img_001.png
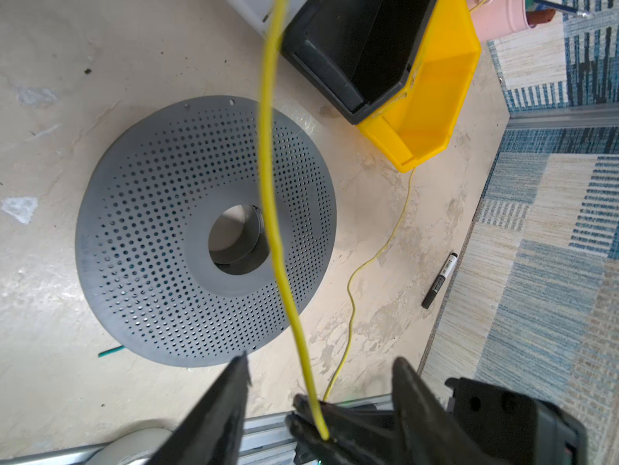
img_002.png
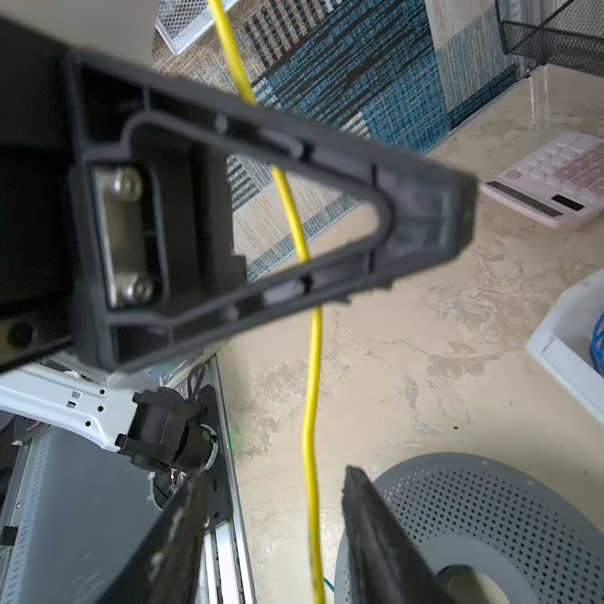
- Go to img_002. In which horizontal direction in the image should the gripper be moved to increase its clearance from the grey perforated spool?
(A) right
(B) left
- (B) left
